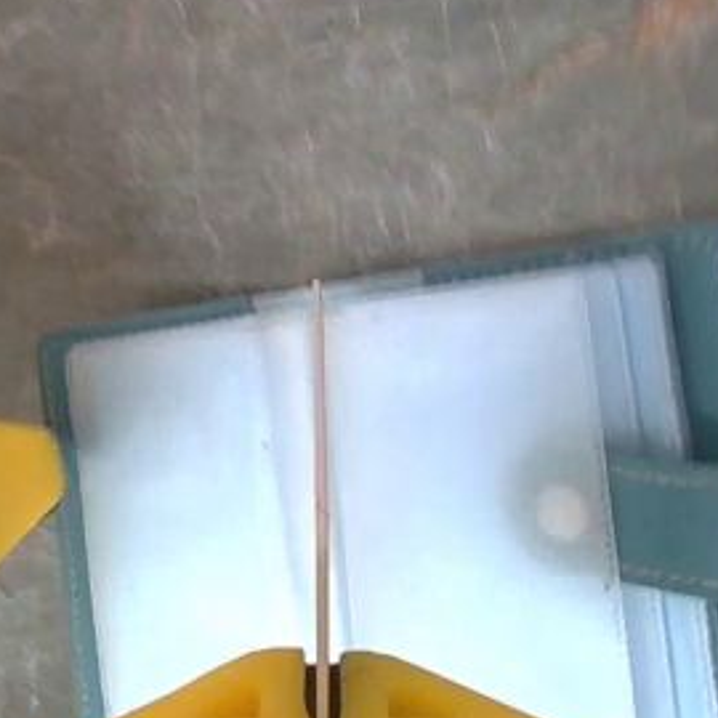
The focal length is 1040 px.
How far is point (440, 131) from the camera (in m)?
0.200
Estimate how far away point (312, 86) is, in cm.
21.5
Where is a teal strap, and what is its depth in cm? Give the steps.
Position in the image: (716, 533)
Edges: (707, 598), (717, 465)
Size in the image = sqrt((717 - 707)**2 + (598 - 465)**2) = 133 px
True size ~ 2.1 cm
Depth = focal length * true size / size in the image = 1040 * 2.1 / 133 = 16.4 cm
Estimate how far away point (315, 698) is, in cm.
8.1
